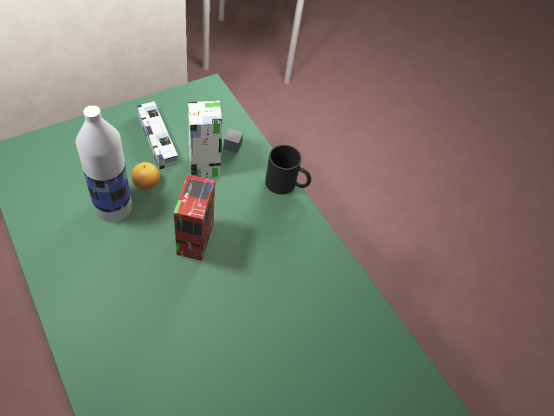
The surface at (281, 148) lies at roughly 1.30 metres from the camera.
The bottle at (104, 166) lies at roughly 1.07 metres from the camera.
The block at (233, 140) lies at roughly 1.36 metres from the camera.
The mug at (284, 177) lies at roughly 1.27 metres from the camera.
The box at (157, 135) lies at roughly 1.34 metres from the camera.
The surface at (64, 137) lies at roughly 1.35 metres from the camera.
